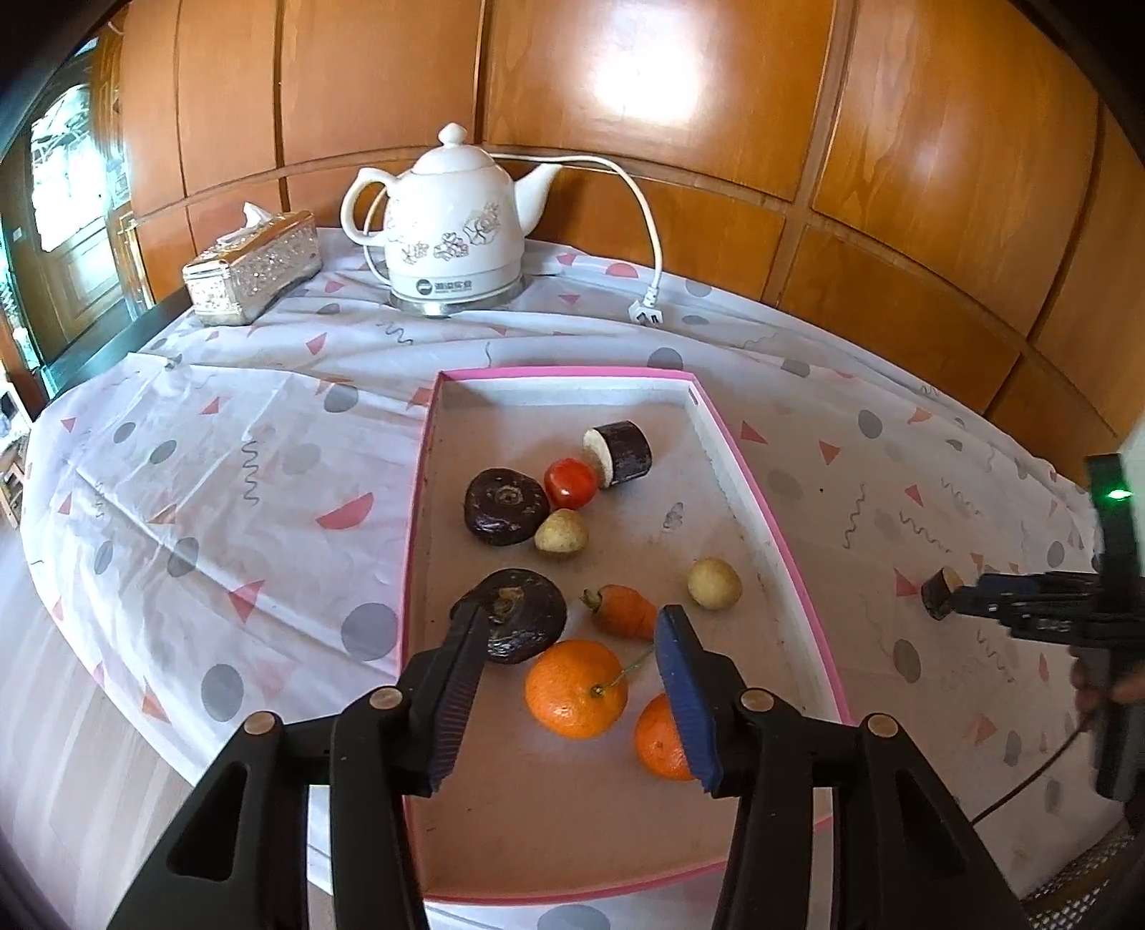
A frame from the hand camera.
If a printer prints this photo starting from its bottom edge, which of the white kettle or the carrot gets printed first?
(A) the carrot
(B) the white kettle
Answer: A
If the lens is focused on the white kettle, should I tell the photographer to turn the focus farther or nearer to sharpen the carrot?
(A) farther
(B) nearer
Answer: B
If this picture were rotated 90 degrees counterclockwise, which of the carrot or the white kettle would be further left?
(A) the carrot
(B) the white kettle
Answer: B
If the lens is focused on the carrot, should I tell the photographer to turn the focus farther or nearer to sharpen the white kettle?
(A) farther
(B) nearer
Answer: A
